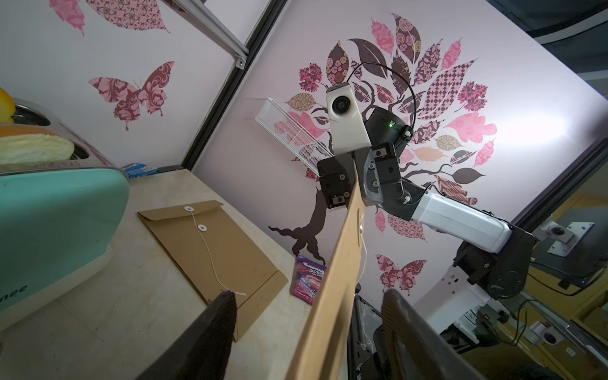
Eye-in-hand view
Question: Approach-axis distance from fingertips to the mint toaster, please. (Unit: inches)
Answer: The approach depth from the fingertips to the mint toaster is about 5.0 inches.

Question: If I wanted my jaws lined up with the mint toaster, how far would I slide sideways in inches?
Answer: The lateral move that lines the hand up with the mint toaster is 9.9 inches to the left.

